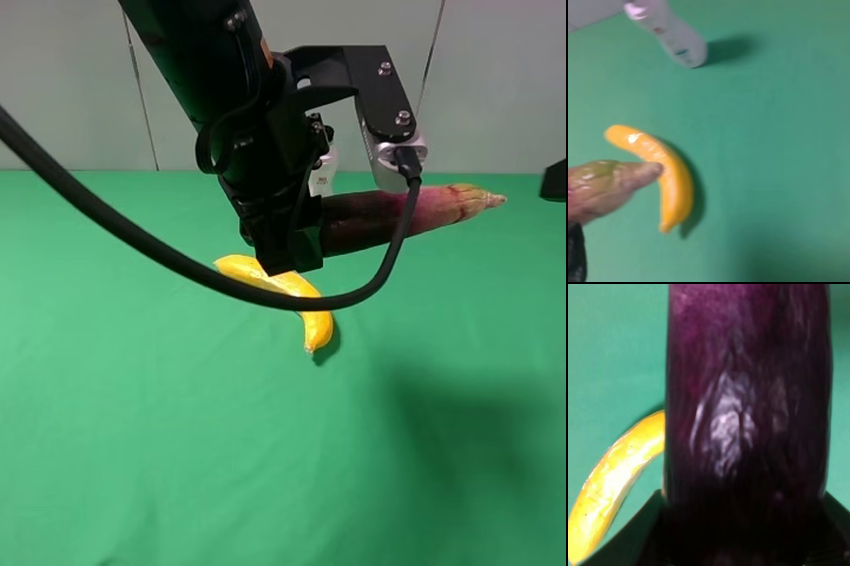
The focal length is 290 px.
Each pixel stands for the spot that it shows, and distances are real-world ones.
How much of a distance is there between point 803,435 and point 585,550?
231 mm

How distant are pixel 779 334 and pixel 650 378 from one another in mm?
199

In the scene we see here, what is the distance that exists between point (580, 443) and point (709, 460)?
235 millimetres

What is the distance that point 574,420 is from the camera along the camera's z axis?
272 millimetres

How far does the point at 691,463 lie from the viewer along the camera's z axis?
0.073m

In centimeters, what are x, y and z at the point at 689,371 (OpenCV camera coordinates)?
(-0.5, -1.3, 7.1)

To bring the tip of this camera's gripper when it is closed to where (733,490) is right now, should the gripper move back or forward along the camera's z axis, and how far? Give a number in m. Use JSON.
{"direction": "back", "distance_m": 0.031}

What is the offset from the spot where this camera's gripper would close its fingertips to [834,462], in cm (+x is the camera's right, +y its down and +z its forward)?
(9.2, -0.2, 13.1)

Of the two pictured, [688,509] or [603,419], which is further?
[603,419]

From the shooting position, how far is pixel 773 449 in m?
0.070

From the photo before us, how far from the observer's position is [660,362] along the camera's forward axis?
0.251m

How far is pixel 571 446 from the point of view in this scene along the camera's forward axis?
0.276 metres

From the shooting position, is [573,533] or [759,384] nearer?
[759,384]

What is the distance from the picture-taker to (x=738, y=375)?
6.8 centimetres

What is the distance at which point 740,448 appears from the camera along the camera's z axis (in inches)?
2.76

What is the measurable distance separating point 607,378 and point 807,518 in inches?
8.91

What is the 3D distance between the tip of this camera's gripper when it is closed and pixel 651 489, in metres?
0.177

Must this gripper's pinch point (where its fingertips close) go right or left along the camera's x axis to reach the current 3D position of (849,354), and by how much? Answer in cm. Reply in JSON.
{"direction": "right", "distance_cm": 10.0}

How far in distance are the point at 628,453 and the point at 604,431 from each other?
0.050 metres

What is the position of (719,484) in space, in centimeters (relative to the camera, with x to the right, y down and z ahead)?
(0.3, 1.4, 7.2)

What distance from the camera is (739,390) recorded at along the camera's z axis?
6.8 cm

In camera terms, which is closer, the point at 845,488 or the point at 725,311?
the point at 725,311

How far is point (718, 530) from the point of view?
74 millimetres

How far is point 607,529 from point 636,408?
0.104m

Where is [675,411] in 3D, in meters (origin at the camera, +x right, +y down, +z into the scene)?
(-0.009, -0.003, 0.075)
